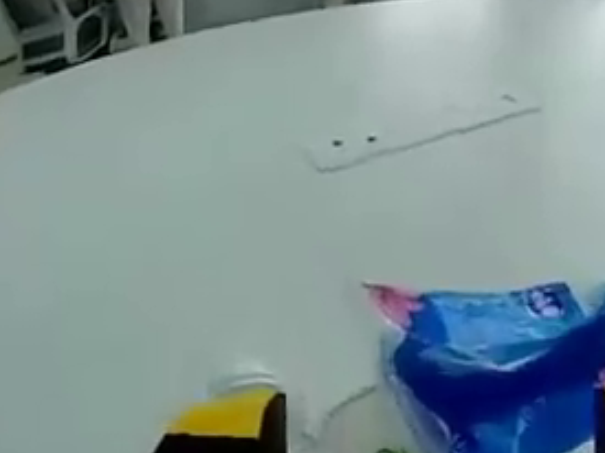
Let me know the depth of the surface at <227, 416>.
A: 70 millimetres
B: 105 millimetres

B

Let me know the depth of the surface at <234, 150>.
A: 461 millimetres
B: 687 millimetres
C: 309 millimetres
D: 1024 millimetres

A

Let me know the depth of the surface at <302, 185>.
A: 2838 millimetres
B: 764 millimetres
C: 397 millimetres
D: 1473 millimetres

C

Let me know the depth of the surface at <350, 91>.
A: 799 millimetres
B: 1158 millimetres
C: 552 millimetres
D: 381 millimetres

C

